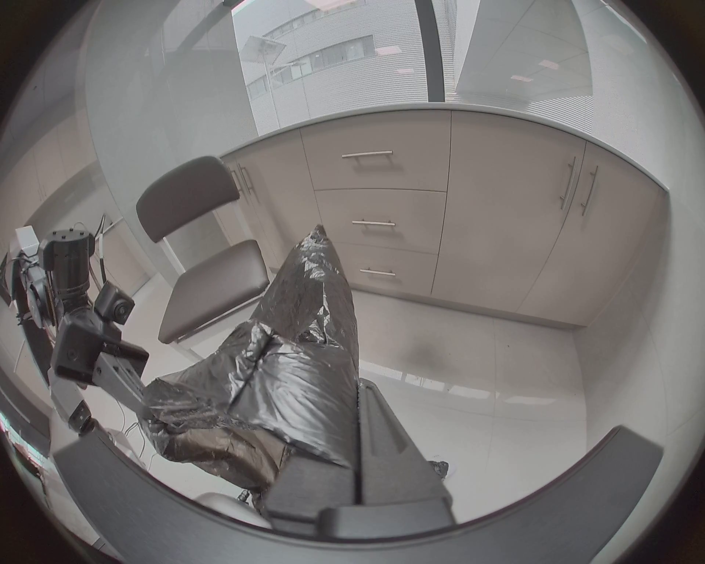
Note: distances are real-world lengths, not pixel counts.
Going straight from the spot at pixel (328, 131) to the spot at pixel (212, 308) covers 597 millimeters.
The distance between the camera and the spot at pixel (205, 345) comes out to 869 millimeters.
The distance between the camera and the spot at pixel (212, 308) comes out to 426 millimeters.
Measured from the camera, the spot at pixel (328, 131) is 475 millimeters away.
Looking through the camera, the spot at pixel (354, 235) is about 718 millimeters away.
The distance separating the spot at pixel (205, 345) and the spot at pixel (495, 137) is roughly 1464 millimeters.
